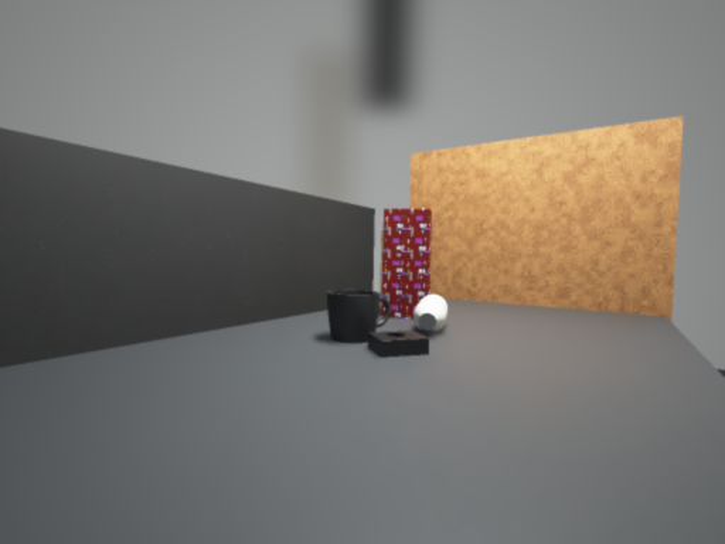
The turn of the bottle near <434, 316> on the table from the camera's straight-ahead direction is 14 deg.
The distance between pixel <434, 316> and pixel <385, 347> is 15.7 cm.
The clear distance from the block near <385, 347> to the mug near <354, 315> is 2.8 cm.
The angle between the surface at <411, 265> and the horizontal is 90 deg.
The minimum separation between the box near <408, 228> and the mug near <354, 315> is 17.7 cm.
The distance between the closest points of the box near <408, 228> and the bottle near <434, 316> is 3.3 cm.
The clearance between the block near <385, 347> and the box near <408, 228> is 25.6 cm.
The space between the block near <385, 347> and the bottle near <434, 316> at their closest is 6.1 cm.
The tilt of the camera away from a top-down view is 87 deg.
